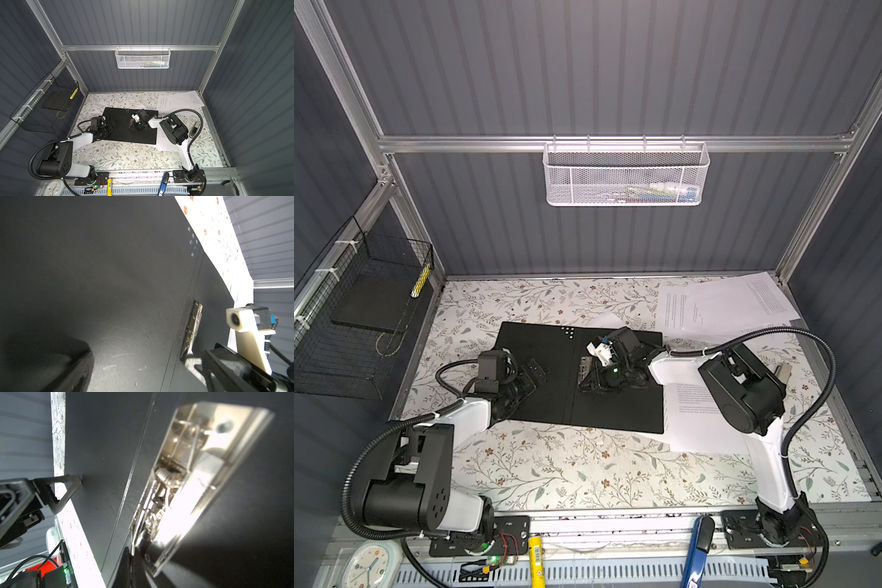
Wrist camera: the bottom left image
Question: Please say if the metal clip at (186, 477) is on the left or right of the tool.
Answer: I'm going with right.

